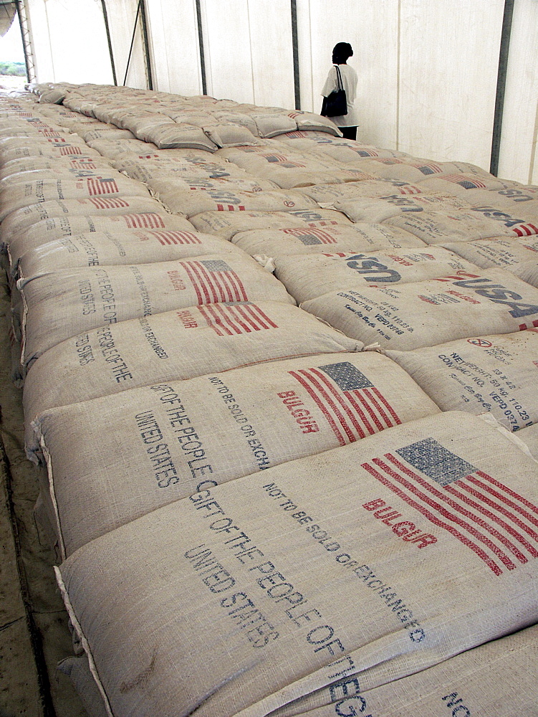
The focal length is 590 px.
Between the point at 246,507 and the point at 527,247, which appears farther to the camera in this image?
the point at 527,247

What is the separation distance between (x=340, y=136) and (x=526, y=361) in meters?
4.30

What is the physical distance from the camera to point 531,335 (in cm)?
146

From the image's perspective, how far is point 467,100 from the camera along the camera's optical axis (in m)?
5.13

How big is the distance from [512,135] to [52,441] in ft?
15.8

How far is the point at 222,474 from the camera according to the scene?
3.10ft

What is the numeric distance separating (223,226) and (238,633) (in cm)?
190

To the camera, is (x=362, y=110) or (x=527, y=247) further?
(x=362, y=110)

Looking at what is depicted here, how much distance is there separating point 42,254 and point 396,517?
4.73 ft

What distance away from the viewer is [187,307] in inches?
62.3

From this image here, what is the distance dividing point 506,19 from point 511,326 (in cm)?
405

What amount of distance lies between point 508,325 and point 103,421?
1065 mm

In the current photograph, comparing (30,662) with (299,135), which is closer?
(30,662)

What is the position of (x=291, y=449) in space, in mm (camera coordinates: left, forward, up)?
(-38, 1006, -155)

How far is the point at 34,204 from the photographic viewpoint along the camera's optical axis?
2.41 metres

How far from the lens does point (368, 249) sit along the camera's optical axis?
2.15m

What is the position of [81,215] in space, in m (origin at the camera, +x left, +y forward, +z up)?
(0.72, 2.28, 0.55)

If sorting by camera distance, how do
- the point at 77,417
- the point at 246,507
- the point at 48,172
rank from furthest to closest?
the point at 48,172 > the point at 77,417 > the point at 246,507

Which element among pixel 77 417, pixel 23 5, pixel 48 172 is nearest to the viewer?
pixel 77 417

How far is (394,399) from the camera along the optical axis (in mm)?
1154

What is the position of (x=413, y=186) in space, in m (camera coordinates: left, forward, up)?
(-0.75, 3.08, 0.89)

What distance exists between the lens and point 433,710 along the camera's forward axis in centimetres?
57

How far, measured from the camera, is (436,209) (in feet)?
8.75
